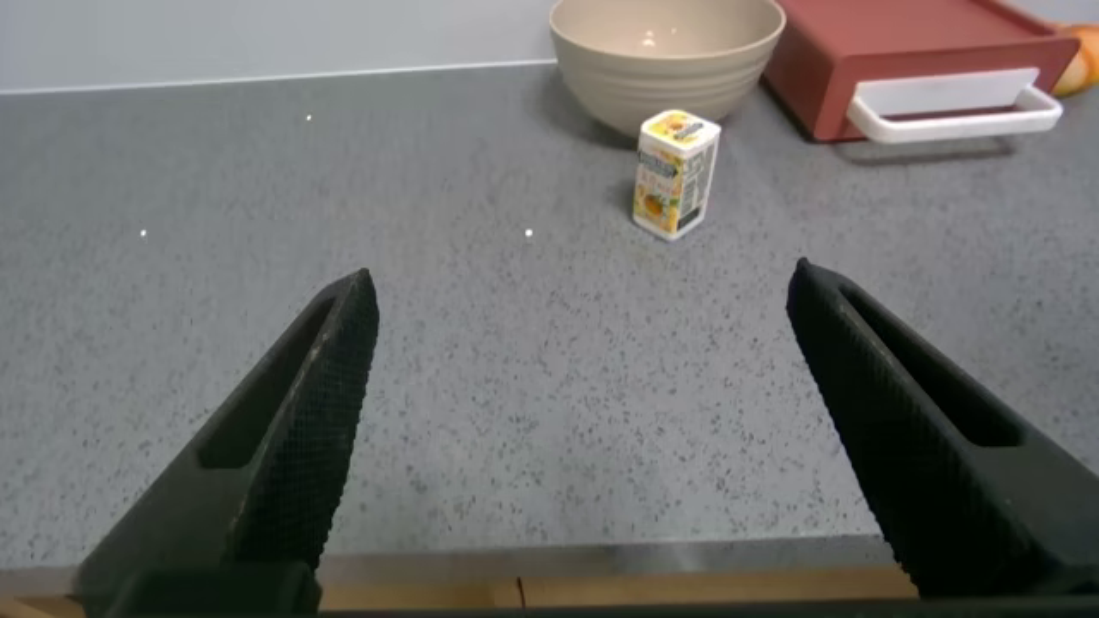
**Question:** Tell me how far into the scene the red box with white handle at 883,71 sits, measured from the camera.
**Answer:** 44.5 cm

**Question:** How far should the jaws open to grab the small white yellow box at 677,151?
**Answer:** 5.0 cm

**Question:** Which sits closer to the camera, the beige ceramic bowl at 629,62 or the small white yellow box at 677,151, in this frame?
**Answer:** the small white yellow box

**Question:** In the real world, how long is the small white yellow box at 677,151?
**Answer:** 8.7 cm

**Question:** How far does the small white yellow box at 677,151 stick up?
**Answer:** 7.9 cm

